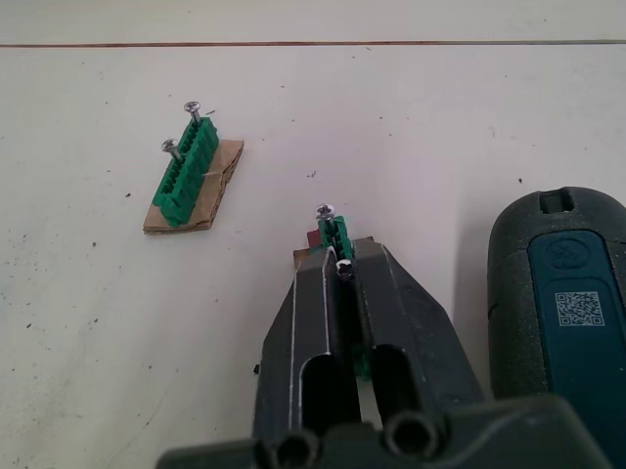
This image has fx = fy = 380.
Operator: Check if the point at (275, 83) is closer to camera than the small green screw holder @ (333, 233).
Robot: no
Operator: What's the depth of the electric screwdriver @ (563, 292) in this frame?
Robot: approximately 8.8 cm
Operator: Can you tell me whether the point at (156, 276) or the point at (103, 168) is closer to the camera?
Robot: the point at (156, 276)
